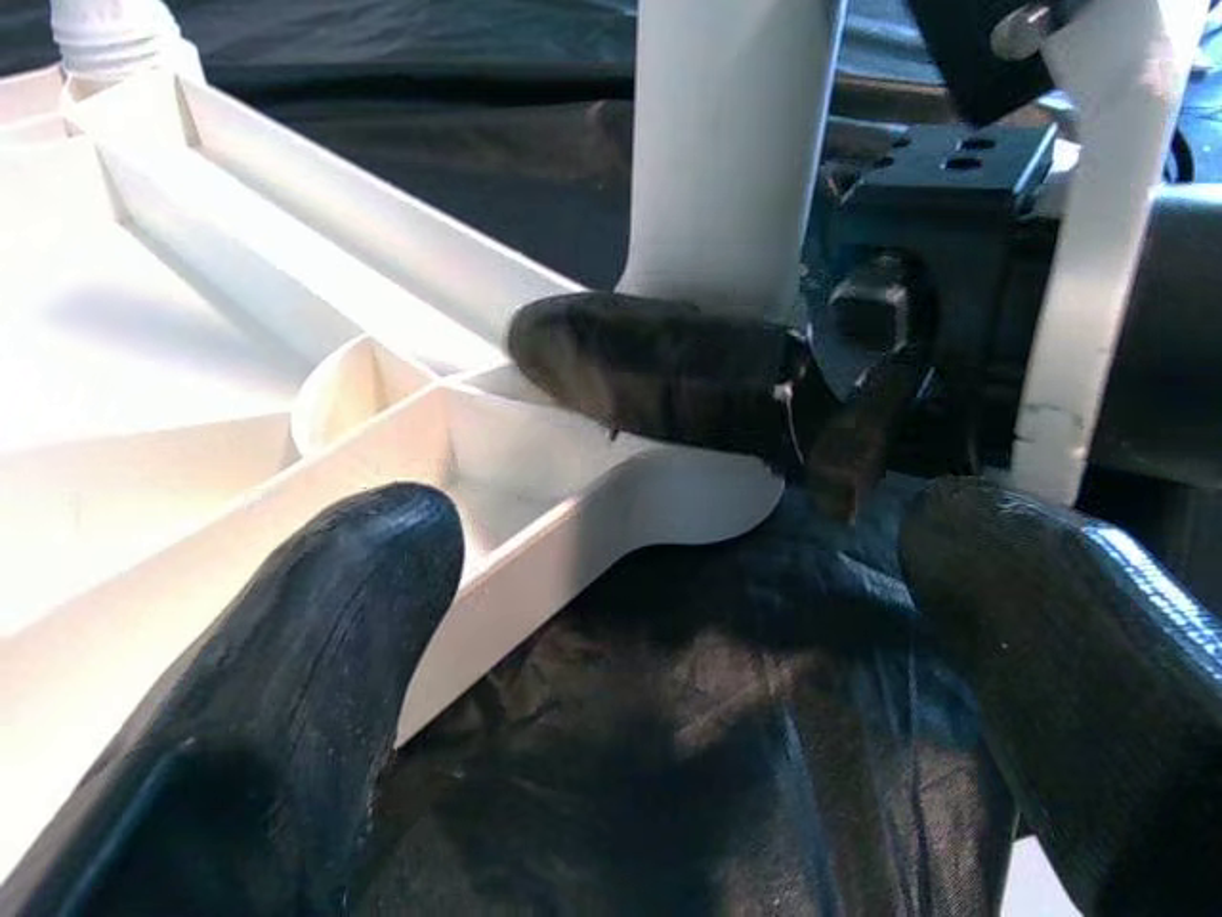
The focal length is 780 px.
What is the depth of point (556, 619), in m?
0.178
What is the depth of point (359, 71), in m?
0.385
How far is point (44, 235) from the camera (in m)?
0.270
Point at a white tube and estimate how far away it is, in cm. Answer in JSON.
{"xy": [736, 75], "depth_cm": 13.1}
